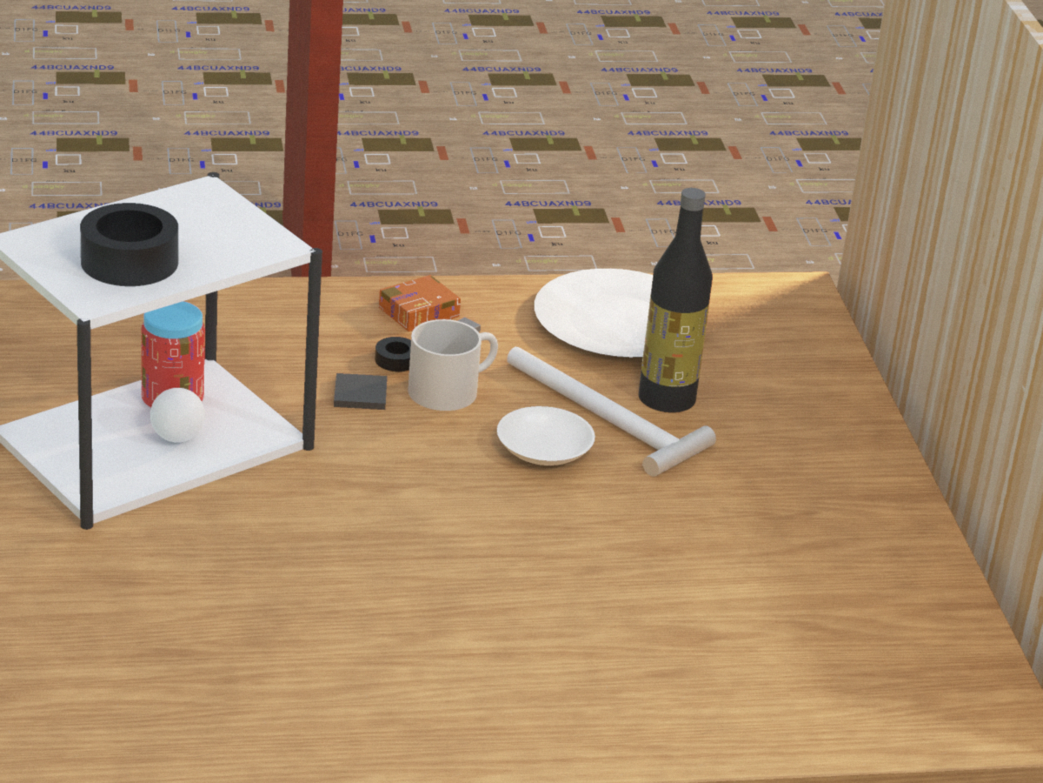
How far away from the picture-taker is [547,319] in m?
3.419

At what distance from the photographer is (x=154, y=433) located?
10.222 feet

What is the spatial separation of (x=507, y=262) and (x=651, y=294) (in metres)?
1.787

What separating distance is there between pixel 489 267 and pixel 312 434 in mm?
1877

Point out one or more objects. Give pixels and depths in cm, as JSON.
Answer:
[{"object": "mug", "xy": [447, 364], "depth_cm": 319.8}, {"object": "bowl", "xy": [545, 435], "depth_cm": 319.8}]

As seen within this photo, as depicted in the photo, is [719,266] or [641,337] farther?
[719,266]

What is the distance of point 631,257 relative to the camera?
504.4 cm

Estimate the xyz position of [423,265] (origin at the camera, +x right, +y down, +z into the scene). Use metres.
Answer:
(-0.192, -0.246, 4.951)

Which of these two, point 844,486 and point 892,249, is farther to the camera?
point 892,249

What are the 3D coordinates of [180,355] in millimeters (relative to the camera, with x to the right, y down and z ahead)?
(-420, -44, 3106)

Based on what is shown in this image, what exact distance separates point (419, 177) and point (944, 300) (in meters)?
2.217

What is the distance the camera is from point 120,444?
3091mm

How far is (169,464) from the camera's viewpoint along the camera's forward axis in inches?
120.57

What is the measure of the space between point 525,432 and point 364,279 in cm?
43.2

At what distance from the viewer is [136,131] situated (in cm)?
533.8

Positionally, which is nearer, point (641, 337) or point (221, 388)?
point (221, 388)

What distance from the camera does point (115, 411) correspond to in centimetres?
315.0

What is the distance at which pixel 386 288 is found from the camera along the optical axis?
11.244 ft
